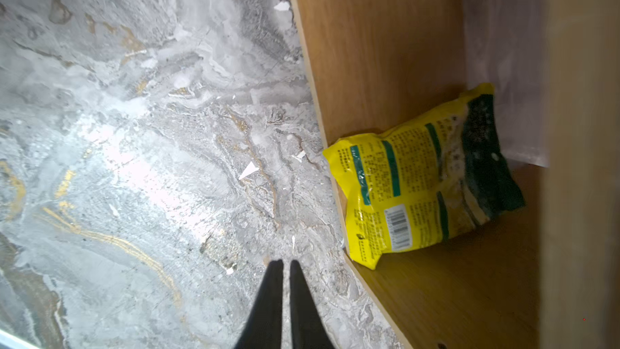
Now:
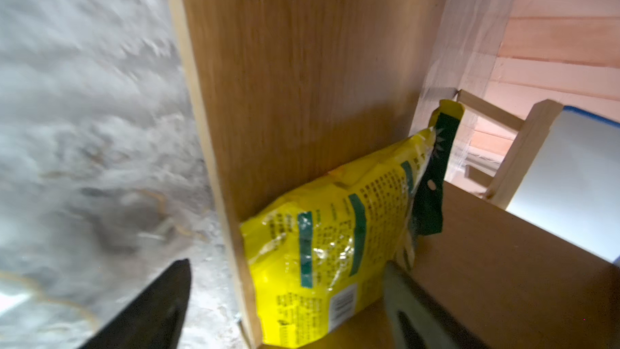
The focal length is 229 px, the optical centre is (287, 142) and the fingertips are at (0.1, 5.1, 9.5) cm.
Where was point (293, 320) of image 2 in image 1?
[366, 235]
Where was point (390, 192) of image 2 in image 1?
[413, 140]
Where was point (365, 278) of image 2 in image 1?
[411, 203]
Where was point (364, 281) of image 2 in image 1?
[410, 205]
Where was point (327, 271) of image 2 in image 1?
[376, 189]
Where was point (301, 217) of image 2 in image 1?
[352, 148]
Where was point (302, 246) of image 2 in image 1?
[357, 169]
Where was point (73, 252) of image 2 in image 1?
[272, 155]
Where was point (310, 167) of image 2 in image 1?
[372, 126]
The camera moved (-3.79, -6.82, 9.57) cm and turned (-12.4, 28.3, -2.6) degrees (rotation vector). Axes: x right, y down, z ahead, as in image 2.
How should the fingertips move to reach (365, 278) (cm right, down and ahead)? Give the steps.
Same point in image 1: (411, 203)
Lens distortion: small
Corrected for the turn = (411, 203) rotated by (12.4, -28.3, 2.6) degrees = (284, 149)
Parallax in y = 149 − 278 = -129 px
Pixels from centre = 149 − 142 = 7 px
Depth = (focal length × move down − pixels from centre × move ahead) ÷ parallax = (229 × (-6.82) − 7 × 9.57) ÷ (-129) = (-1561.78 − 66.99) ÷ (-129) = -1628.77 ÷ (-129) = 12.6 cm
Right of the camera ≈ 4.3 cm
Down from the camera ≈ 7.0 cm
Offset = (right, down, depth) − fingertips = (4.3, 7.0, 12.6) − (0.1, 5.1, 9.5) = (4.2, 1.9, 3.1) cm
Between the fingers? no
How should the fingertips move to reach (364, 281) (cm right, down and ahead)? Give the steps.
Same point in image 1: (410, 205)
Lens distortion: small
Corrected for the turn = (410, 205) rotated by (12.4, -28.3, 2.6) degrees = (283, 151)
Parallax in y = 151 − 281 = -130 px
Pixels from centre = 151 − 142 = 9 px
Depth = (focal length × move down − pixels from centre × move ahead) ÷ parallax = (229 × (-6.82) − 9 × 9.57) ÷ (-130) = (-1561.78 − 86.13) ÷ (-130) = -1647.91 ÷ (-130) = 12.7 cm
Right of the camera ≈ 4.3 cm
Down from the camera ≈ 7.2 cm
Offset = (right, down, depth) − fingertips = (4.3, 7.2, 12.7) − (0.1, 5.1, 9.5) = (4.2, 2.1, 3.2) cm
Between the fingers? no
